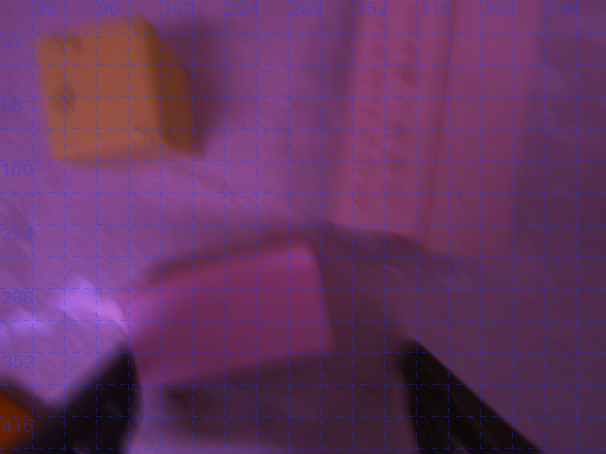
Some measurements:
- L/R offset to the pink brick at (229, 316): Left: 1.1 cm.
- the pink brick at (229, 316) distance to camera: 8.5 cm.
